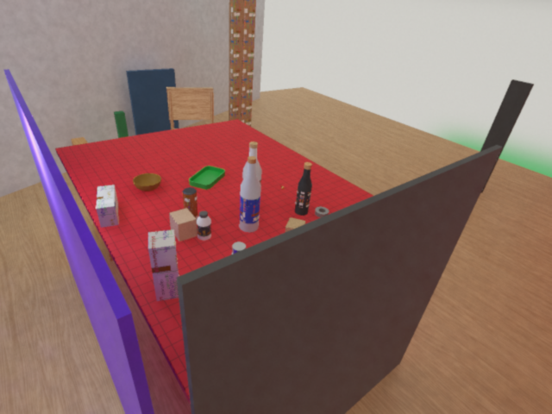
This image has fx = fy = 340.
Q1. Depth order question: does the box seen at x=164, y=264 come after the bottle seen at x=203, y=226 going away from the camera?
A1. no

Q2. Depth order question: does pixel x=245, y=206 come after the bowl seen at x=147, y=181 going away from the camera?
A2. no

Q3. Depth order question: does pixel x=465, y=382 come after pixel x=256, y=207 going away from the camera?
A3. yes

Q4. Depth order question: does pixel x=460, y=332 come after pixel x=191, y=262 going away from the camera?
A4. yes

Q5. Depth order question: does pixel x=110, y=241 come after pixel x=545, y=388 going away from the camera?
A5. no

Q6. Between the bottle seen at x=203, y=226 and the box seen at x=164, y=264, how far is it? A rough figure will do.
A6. 1 ft

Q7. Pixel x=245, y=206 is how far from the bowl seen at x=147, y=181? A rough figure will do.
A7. 2 ft

